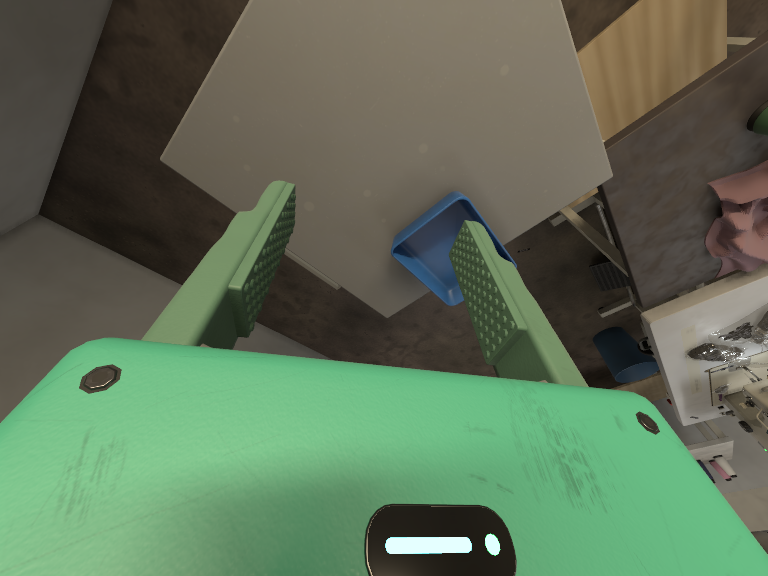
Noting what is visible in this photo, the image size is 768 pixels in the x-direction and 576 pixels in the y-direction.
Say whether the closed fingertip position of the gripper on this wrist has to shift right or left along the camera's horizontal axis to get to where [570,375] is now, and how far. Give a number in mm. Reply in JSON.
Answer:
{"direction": "right", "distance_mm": 54}

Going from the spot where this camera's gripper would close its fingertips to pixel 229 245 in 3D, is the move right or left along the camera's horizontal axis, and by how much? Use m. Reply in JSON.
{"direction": "left", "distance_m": 0.044}

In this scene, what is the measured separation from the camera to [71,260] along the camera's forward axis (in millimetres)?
1242

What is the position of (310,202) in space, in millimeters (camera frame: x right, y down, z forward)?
(-94, -109, 356)

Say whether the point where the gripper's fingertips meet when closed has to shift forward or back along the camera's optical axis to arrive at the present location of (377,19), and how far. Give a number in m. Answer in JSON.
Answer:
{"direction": "forward", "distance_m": 0.102}

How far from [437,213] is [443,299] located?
15.5 cm

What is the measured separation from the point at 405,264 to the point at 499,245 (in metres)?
0.131

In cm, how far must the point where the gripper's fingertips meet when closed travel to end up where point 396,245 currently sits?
22.7

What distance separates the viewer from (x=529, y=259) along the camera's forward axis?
5.218ft

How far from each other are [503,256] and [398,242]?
0.575 feet

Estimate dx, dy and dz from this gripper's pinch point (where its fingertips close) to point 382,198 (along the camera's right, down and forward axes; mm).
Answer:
(0, -80, 216)

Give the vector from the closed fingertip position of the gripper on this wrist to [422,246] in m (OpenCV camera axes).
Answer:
(0.059, -0.026, 0.268)

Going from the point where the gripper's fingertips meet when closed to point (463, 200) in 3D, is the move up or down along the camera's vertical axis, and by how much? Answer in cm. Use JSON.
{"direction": "up", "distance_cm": 7.7}

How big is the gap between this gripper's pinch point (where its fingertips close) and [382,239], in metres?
0.261

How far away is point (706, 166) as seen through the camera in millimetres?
538

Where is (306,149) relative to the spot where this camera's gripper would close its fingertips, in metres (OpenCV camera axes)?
(-0.085, -0.121, 0.171)

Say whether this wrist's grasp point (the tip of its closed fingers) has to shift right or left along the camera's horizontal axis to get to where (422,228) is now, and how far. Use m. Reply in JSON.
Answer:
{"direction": "right", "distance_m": 0.056}

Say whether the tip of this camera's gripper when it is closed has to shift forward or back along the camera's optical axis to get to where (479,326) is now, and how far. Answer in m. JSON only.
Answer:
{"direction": "back", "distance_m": 0.033}

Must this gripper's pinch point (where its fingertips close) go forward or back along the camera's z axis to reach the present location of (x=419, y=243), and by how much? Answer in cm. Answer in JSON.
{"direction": "forward", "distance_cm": 26.4}

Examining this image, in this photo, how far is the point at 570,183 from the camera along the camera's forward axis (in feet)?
1.179
